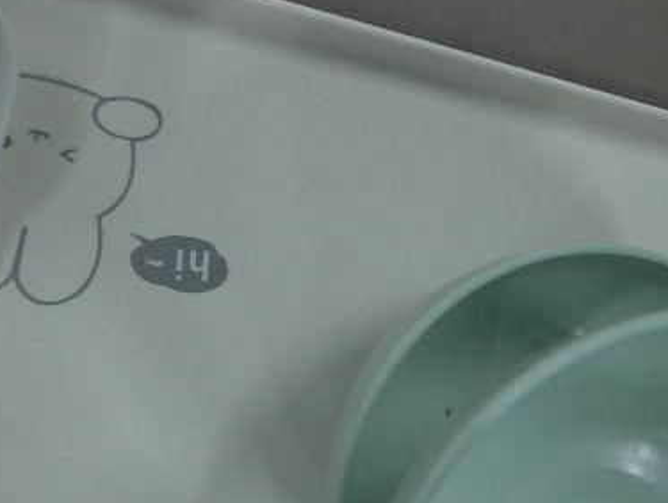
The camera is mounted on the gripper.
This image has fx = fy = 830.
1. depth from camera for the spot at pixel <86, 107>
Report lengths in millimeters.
Around 230 millimeters.
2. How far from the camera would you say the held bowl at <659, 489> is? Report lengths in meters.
The depth is 0.206 meters.
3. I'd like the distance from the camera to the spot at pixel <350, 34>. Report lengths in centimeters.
About 24.5 centimeters from the camera.
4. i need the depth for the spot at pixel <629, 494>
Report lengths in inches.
8.1 inches, roughly.
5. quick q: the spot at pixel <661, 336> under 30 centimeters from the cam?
yes
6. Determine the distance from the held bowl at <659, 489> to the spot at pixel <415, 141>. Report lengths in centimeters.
They're about 11.8 centimeters apart.
